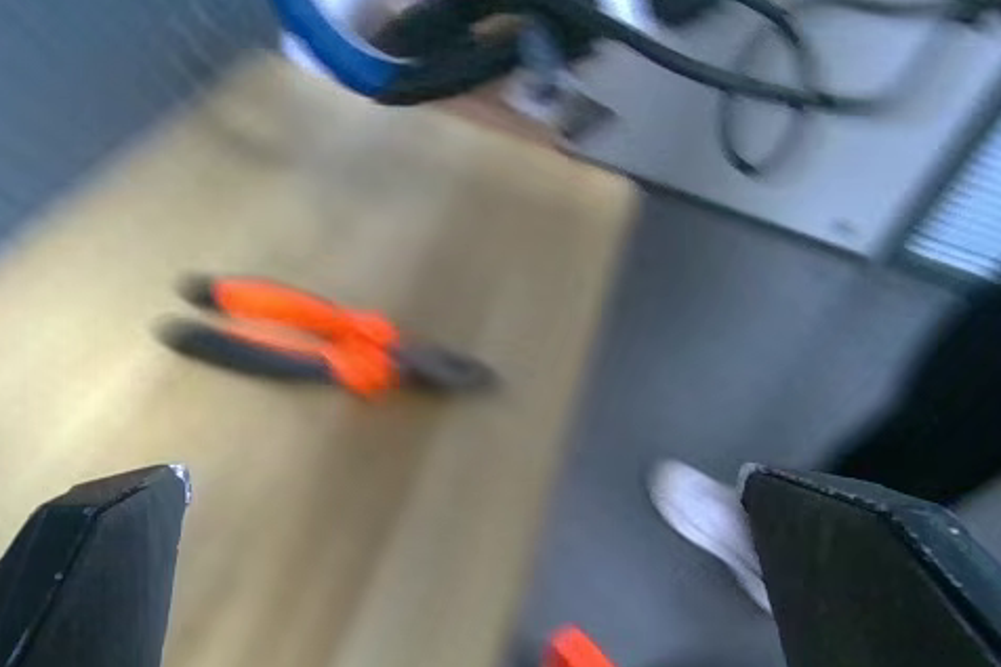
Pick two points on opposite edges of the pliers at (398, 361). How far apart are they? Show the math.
Physical size: about 12.9 cm
Edges: (232, 320), (491, 385)
Size in the image = sqrt((491 - 232)^2 + (385 - 320)^2) = 267 px
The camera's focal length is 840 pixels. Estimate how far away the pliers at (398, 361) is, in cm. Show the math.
Depth = focal length * physical size / size in the image = 840 * 12.9 / 267 = 40.6 cm
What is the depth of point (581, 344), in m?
0.444
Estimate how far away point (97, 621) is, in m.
0.074
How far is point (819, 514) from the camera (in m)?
0.088
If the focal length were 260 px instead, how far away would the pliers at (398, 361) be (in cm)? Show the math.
Depth = focal length * physical size / size in the image = 260 * 12.9 / 267 = 12.6 cm
